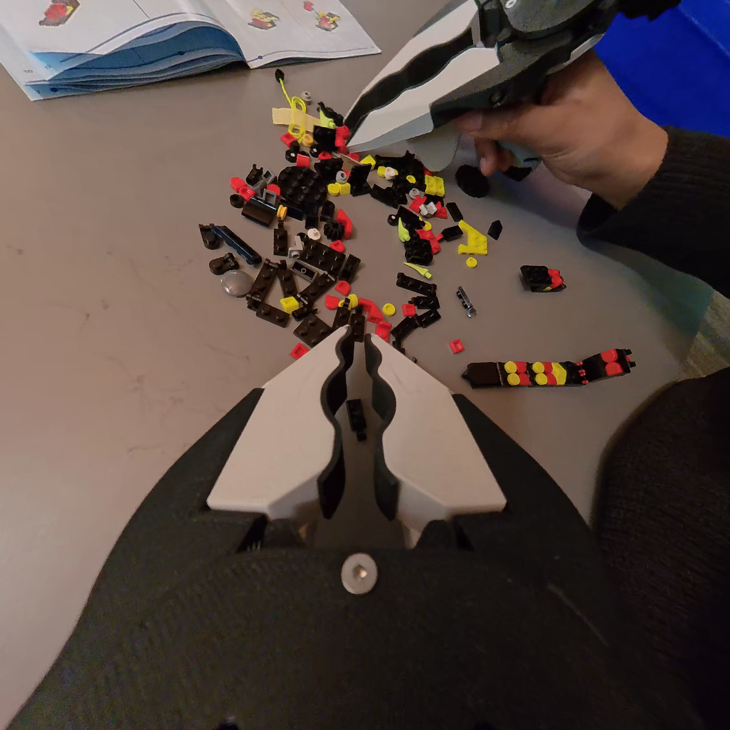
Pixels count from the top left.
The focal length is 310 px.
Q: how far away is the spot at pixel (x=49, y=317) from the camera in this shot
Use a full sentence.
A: The spot at pixel (x=49, y=317) lies at roughly 0.13 meters from the camera.
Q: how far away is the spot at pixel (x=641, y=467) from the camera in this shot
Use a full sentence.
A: The spot at pixel (x=641, y=467) lies at roughly 0.20 meters from the camera.
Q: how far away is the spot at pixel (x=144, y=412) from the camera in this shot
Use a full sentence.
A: The spot at pixel (x=144, y=412) lies at roughly 0.14 meters from the camera.
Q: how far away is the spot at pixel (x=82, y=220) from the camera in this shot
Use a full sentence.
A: The spot at pixel (x=82, y=220) lies at roughly 0.15 meters from the camera.
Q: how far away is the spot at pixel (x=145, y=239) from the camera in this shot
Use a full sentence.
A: The spot at pixel (x=145, y=239) lies at roughly 0.16 meters from the camera.
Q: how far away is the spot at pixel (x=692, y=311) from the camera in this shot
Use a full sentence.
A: The spot at pixel (x=692, y=311) lies at roughly 0.32 meters from the camera.
